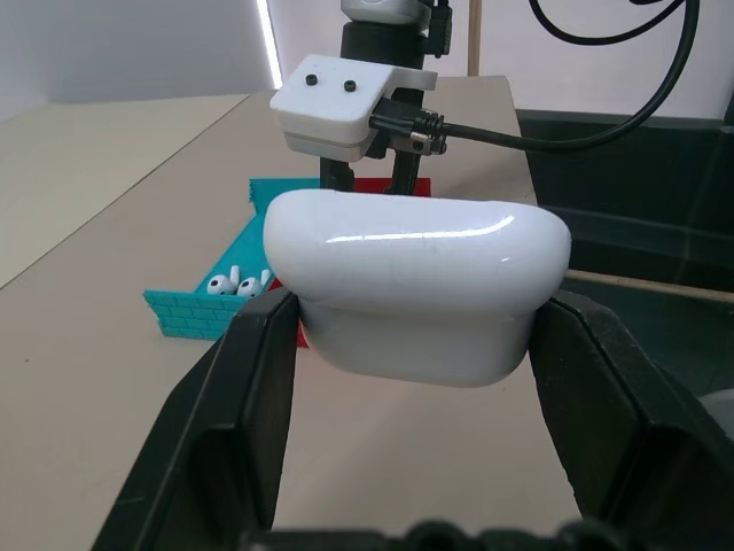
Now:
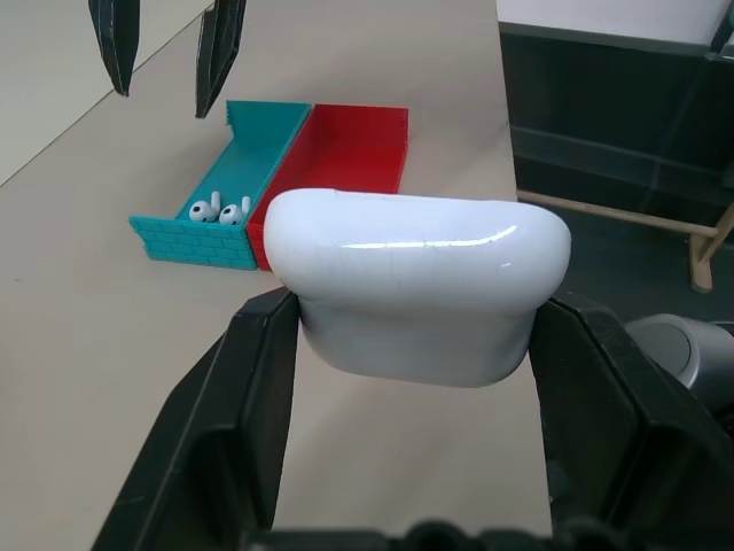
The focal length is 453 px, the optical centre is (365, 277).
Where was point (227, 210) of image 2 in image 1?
[246, 283]
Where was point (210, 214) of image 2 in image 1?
[228, 287]
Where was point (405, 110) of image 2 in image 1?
[427, 179]
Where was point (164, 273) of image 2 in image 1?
[177, 350]
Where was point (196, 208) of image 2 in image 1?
[214, 282]
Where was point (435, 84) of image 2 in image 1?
[456, 158]
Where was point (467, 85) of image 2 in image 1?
[488, 158]
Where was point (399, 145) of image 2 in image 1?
hidden
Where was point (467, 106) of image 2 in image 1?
[489, 177]
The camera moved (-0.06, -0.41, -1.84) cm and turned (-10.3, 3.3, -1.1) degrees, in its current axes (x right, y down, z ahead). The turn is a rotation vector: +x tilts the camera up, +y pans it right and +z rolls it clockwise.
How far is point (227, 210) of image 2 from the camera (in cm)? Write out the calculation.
Same point in image 1: (246, 283)
Lens distortion: small
Corrected for the turn = (246, 283) rotated by (10.3, -3.3, 1.1) degrees = (216, 198)
Parallax in y = 198 − 210 = -12 px
Pixels from centre = 198 − 277 = -79 px
Depth = (focal length × move down − pixels from centre × move ahead) / parallax = (453 × (-0.41) − (-79) × (-1.84)) / (-12) = (-185.73 − 145.36) / (-12) = -331.09 / (-12) = 27.6 cm
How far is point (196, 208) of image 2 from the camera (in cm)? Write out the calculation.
Same point in image 1: (214, 282)
Lens distortion: small
Corrected for the turn = (214, 282) rotated by (10.3, -3.3, 1.1) degrees = (183, 196)
Parallax in x = 183 − 196 = -13 px
Pixels from centre = 183 − 365 = -182 px
Depth = (focal length × move right − pixels from centre × move ahead) / parallax = (453 × (-0.06) − (-182) × (-1.84)) / (-13) = (-27.18 − 334.88) / (-13) = -362.06 / (-13) = 27.9 cm
